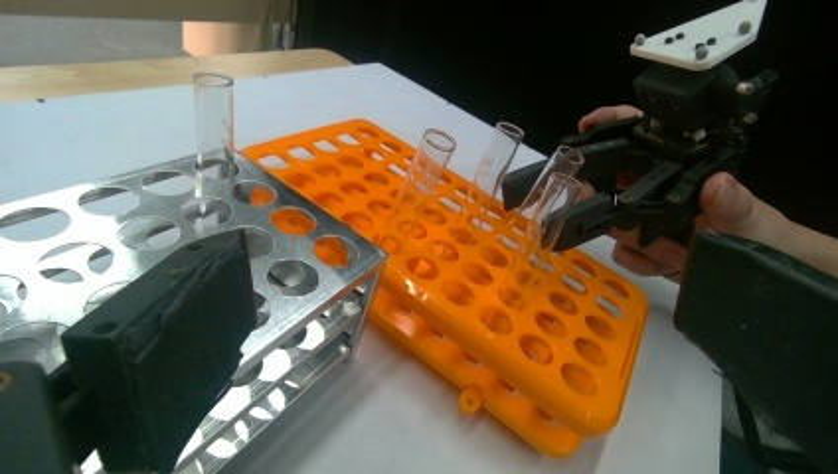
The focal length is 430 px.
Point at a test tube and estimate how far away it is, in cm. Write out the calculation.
Pixel: (400, 234)
Endpoints: (401, 185), (430, 198)
Apparent size = sqrt((430 - 401)^2 + (198 - 185)^2) = 32 px
Physical size ≈ 1.5 cm
Distance = focal length * physical size / apparent size = 430 * 1.5 / 32 = 20.2 cm
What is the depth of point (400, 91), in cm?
54.2
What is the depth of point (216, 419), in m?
0.137
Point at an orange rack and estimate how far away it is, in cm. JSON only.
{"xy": [536, 360], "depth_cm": 20.7}
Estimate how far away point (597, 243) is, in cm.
38.8
